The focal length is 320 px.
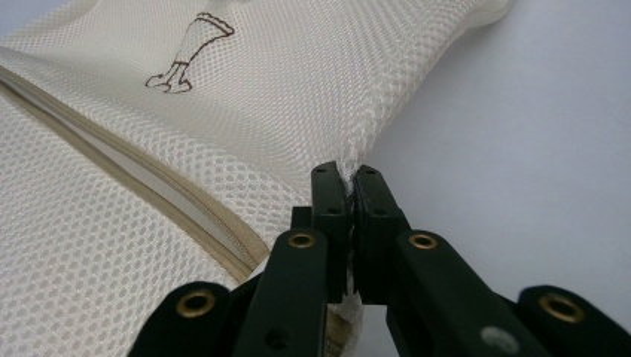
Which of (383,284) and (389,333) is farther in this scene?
(389,333)

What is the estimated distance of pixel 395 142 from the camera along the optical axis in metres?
0.180

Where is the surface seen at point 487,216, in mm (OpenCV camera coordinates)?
(80, 18, 150)

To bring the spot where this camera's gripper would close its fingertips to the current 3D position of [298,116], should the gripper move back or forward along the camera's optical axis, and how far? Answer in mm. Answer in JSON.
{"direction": "forward", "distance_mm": 61}

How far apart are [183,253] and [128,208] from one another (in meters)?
0.040

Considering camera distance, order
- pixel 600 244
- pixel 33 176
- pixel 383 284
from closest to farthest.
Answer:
pixel 383 284 < pixel 600 244 < pixel 33 176

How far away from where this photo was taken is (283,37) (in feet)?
0.673

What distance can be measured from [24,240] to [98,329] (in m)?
0.072

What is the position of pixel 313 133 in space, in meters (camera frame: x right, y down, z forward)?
(-0.001, -0.023, 0.164)

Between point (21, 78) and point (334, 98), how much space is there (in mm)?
210

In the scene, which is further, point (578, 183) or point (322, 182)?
point (578, 183)

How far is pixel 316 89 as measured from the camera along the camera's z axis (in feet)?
0.579

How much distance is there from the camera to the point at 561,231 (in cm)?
14.2

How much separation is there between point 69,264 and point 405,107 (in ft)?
0.589

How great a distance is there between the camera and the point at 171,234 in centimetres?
11.7

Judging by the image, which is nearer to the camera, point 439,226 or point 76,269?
point 76,269

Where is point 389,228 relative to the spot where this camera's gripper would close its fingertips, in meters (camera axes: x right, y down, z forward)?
(0.008, 0.005, -0.038)

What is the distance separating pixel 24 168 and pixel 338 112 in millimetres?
169

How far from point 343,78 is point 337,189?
0.100 m

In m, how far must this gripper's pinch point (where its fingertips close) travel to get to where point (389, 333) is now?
0.055

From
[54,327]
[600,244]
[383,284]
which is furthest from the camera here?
[600,244]

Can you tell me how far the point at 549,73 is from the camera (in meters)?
0.194

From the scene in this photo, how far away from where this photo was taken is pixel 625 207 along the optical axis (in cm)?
14.4

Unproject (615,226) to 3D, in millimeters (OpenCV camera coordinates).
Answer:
(131, 21, 140)

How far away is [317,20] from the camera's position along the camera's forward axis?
7.86 inches

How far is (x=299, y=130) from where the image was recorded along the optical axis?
0.168 meters

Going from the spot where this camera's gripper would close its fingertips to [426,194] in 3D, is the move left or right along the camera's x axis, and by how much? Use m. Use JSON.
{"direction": "right", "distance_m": 0.046}
